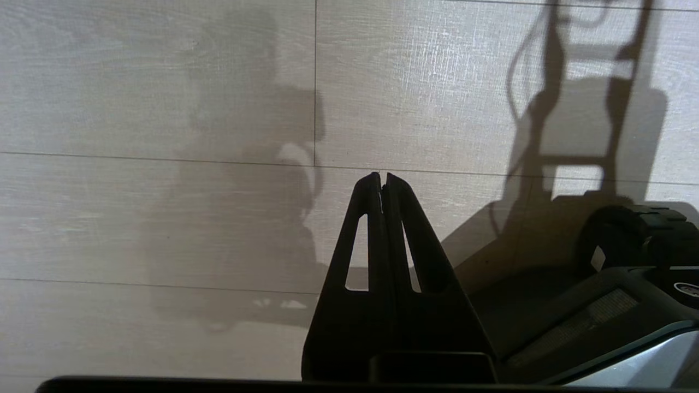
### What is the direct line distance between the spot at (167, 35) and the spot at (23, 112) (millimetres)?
216

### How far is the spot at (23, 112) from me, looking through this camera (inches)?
17.3

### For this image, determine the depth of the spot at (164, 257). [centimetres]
51.2

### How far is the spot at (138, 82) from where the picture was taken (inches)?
16.6

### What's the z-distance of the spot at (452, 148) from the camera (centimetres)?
44.3

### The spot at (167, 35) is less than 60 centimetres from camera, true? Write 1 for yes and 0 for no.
1

